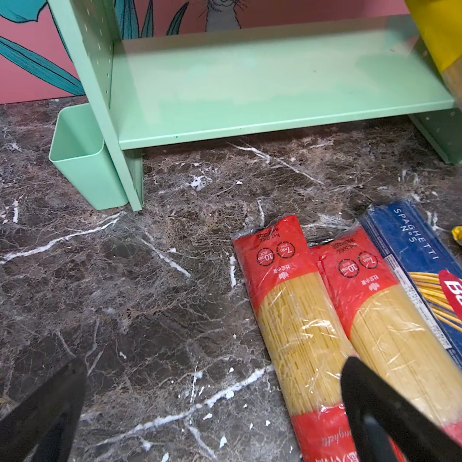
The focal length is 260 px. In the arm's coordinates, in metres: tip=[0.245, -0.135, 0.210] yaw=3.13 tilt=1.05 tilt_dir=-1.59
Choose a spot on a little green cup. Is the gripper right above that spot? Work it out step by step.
Little green cup: at (85, 160)
Spot straight below the gripper: (207, 395)
Gap right in the image ≈ -0.133 m
Gap up in the image ≈ 0.202 m
Image right, in the arm's axes = (cos(yaw), sin(yaw)) = (cos(3.13), sin(3.13)) = (-1.000, 0.012)
Image up, in the arm's axes = (-sin(yaw), cos(yaw)) = (-0.012, -1.000)
Move = gap right * image right + gap up * image up = -0.133 * (-1.000, 0.012) + 0.202 * (-0.012, -1.000) = (0.131, -0.204) m
Goal = tip + move = (0.245, -0.135) + (0.131, -0.204) = (0.376, -0.339) m
Length of the move = sqrt(0.131^2 + (-0.204)^2) = 0.242 m
Lined up (within 0.02 m)? 0.242 >= 0.02, so no
